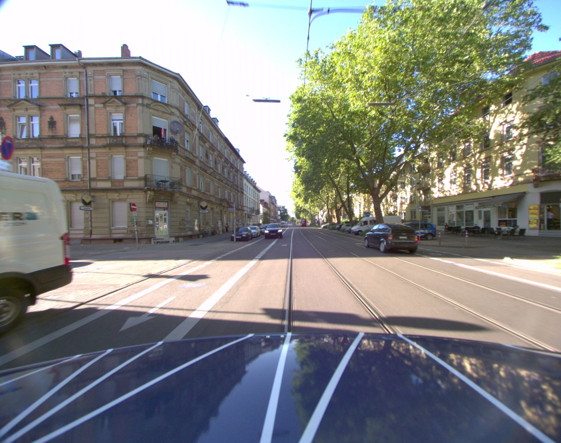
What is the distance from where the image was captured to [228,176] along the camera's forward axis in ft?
120

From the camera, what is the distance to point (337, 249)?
1280 cm

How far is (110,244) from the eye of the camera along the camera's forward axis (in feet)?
60.9

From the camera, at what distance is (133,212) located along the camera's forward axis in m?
15.0

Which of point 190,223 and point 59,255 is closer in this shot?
point 59,255

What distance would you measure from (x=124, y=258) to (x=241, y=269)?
777 cm

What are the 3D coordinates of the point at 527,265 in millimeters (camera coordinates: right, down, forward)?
(9258, 1665, 7603)

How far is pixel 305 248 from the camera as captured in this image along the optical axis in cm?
1395

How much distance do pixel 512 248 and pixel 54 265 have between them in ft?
65.0

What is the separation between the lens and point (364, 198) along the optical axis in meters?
60.9

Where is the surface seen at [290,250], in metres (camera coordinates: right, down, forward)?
(0.58, 1.79, 13.17)

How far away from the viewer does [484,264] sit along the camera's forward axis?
786 centimetres

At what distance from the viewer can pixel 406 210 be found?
1548 inches

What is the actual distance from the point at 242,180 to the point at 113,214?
94.7 ft

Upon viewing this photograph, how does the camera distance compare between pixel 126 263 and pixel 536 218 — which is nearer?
pixel 126 263

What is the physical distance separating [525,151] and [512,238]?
8.82m

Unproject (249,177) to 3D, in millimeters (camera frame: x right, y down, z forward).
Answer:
(-7901, -11302, 55943)

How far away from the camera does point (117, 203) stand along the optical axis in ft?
62.0

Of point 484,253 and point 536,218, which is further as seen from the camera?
point 536,218

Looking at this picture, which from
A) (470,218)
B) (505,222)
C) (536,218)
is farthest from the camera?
(470,218)

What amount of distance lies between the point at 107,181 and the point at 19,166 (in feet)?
26.6

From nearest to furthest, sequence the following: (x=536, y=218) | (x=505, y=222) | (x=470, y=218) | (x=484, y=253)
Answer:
(x=484, y=253) < (x=536, y=218) < (x=505, y=222) < (x=470, y=218)

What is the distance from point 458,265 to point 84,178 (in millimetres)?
26391
